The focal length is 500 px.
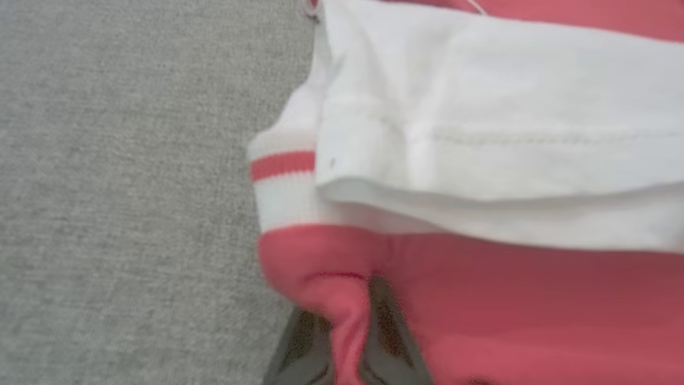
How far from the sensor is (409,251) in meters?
0.10

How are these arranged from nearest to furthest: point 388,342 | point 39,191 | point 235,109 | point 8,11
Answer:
point 388,342 → point 39,191 → point 235,109 → point 8,11

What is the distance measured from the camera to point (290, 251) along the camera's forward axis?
84 mm

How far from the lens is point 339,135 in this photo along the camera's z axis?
8.8 cm

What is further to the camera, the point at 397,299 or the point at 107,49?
the point at 107,49

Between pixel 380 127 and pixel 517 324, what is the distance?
0.05 metres

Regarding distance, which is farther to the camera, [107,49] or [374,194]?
[107,49]

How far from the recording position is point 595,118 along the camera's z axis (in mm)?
103

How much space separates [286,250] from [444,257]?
0.108ft

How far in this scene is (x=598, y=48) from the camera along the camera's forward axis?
0.12m

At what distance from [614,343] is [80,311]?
0.10 metres

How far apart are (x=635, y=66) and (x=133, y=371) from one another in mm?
121

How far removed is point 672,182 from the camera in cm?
9.3

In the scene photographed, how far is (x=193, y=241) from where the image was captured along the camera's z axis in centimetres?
10.5

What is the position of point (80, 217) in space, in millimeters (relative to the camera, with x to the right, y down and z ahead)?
(-55, 5, 107)

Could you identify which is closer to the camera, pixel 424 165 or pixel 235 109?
pixel 424 165

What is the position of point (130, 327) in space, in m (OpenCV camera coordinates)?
(-0.038, 0.025, 0.089)

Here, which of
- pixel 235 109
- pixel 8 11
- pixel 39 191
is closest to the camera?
pixel 39 191

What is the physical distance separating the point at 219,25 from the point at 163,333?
0.12 metres

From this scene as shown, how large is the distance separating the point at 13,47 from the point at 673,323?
187 mm

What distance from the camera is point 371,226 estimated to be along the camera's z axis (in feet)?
0.30

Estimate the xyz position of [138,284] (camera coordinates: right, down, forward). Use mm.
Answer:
(-39, 18, 96)

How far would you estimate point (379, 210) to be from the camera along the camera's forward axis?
9.0 centimetres
